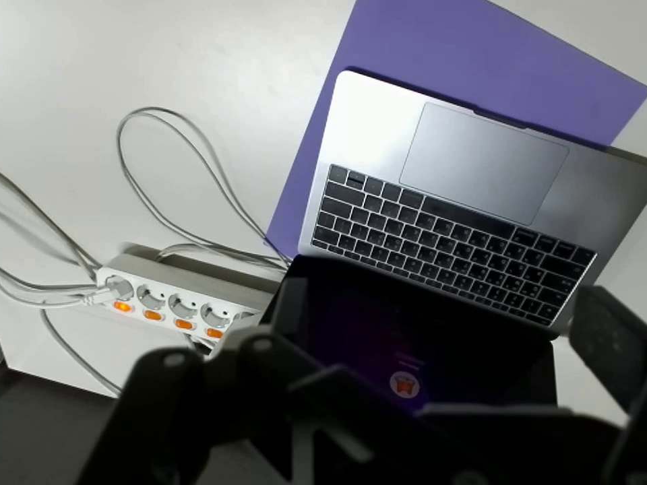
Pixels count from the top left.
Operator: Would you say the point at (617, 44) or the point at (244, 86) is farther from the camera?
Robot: point at (244, 86)
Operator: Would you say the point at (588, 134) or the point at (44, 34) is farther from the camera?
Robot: point at (44, 34)
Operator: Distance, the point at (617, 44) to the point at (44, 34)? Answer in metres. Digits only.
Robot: 0.537
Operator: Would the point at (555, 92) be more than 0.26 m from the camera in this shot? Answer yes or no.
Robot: Yes
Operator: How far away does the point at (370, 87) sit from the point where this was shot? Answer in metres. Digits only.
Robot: 0.454
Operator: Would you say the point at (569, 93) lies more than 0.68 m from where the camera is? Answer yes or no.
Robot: No
